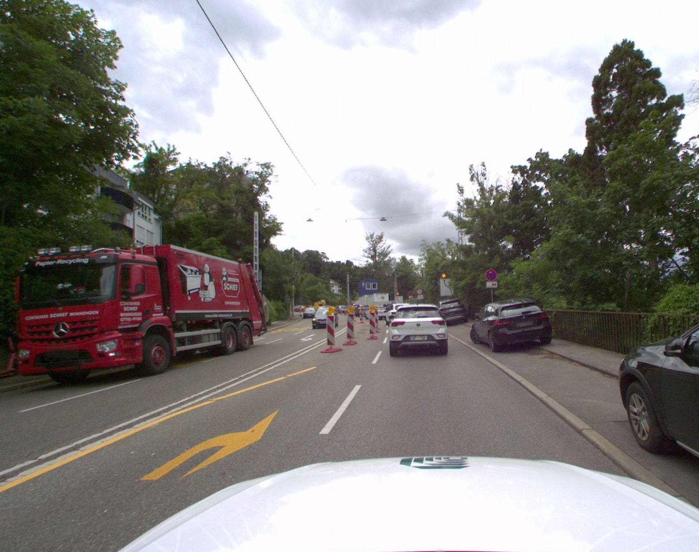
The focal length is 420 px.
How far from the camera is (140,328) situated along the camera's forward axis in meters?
11.8

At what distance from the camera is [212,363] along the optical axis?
13758mm

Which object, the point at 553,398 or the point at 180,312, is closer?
the point at 553,398

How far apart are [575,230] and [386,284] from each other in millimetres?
61209

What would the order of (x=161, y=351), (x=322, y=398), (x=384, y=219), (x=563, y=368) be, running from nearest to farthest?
(x=322, y=398) < (x=563, y=368) < (x=161, y=351) < (x=384, y=219)

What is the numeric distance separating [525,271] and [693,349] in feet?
50.0

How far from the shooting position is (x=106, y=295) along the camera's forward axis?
11.6m

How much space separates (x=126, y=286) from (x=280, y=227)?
46466 mm

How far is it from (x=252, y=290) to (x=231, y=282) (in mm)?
2028

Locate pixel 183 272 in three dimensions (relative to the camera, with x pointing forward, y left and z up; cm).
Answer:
(1361, 476, 7)

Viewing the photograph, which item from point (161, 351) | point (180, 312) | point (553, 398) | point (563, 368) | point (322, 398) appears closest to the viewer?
point (553, 398)

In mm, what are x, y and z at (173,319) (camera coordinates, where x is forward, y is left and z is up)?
(12720, 4741, -1249)

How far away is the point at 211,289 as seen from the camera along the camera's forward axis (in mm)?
15148

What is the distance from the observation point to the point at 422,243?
51.9m

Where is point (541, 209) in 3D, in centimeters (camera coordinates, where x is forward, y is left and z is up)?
(2639, -1300, 449)

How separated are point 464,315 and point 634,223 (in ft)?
42.9

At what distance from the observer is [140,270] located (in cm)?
1196

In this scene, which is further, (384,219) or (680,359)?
(384,219)

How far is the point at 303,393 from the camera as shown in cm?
757

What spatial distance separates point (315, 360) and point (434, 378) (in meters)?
4.79

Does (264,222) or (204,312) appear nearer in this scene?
(204,312)

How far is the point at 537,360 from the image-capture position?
364 inches

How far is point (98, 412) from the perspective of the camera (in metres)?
7.44
